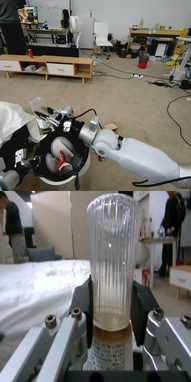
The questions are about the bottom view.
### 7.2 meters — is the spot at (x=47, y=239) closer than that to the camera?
Yes.

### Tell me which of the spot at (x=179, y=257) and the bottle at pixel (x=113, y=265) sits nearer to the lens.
It's the bottle at pixel (x=113, y=265).

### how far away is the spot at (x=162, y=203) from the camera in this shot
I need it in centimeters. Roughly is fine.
The camera is 366 centimeters from the spot at (x=162, y=203).

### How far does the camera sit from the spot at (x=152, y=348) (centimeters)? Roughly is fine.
About 8 centimeters.

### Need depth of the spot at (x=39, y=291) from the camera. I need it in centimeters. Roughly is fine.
48 centimeters from the camera.

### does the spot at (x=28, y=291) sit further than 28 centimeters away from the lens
Yes.

